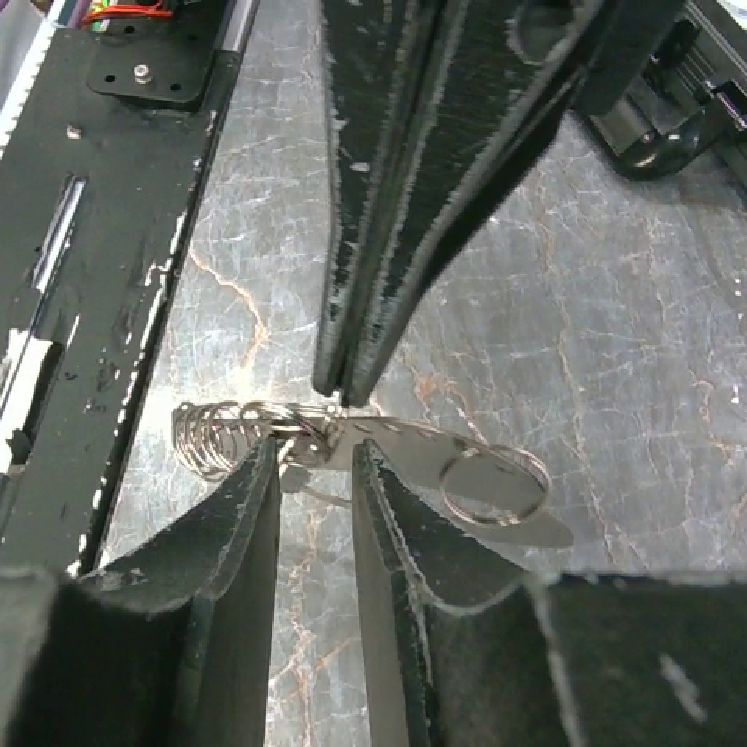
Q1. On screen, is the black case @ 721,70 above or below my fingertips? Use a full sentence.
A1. In the image, the black case @ 721,70 is above the fingertips.

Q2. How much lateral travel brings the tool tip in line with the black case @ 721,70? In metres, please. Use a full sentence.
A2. The lateral move that lines the hand up with the black case @ 721,70 is 0.202 metres right.

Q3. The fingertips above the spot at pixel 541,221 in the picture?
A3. No.

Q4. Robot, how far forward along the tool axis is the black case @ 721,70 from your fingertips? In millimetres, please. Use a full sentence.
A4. Along the gripper's pointing direction, the black case @ 721,70 lies ahead of the fingertips by 249 millimetres.

